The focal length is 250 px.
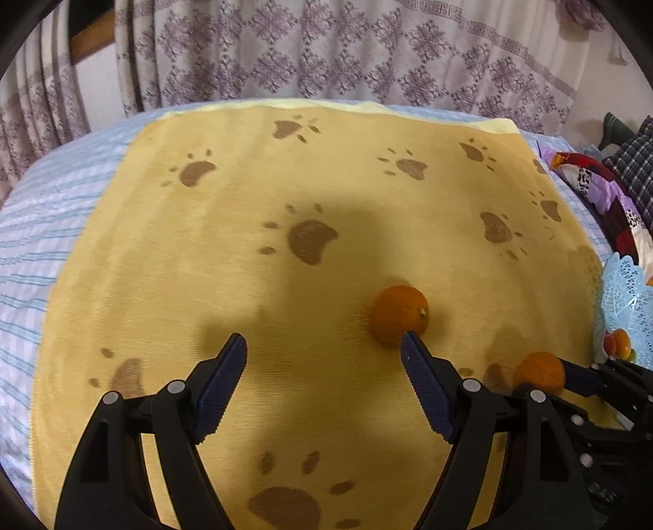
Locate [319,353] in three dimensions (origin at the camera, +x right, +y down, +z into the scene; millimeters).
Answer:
(-2, 50, 143)

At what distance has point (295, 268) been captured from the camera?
0.174 meters

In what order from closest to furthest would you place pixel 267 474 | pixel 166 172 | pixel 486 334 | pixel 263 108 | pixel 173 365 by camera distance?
pixel 267 474 → pixel 173 365 → pixel 486 334 → pixel 166 172 → pixel 263 108

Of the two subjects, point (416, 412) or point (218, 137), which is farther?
point (218, 137)

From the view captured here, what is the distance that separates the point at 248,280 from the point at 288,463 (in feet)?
0.390

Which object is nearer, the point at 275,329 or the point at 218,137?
the point at 275,329

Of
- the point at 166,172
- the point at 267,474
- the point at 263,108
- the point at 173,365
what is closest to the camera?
the point at 267,474

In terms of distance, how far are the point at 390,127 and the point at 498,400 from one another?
343mm

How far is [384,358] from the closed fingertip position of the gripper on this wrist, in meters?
0.045

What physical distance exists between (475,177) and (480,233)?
0.105 meters

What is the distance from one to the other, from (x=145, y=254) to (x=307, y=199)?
14.7 centimetres

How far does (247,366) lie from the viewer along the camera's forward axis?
133 mm

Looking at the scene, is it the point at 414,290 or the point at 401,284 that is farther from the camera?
the point at 401,284

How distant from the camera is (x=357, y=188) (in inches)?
8.95

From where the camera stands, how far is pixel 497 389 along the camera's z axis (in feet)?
0.432

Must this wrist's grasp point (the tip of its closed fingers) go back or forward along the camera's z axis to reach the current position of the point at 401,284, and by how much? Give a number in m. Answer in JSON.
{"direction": "forward", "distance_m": 0.044}

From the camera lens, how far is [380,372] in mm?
140

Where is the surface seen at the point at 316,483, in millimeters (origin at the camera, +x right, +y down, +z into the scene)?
(-4, 117, 100)

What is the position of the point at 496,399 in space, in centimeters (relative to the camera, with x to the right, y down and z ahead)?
(5.8, 4.4, 6.1)

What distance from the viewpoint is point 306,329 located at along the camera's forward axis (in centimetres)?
15.0

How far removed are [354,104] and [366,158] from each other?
0.159 meters

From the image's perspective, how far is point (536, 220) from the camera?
225 millimetres

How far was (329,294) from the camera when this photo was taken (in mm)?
165

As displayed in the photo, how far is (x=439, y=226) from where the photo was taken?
0.686 feet

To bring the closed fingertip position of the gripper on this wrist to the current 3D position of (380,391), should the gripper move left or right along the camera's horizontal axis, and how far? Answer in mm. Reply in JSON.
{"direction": "right", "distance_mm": 34}

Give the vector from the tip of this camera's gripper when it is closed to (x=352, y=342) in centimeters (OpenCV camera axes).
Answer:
(1.8, 1.0, 1.8)

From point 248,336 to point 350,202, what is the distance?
142 mm
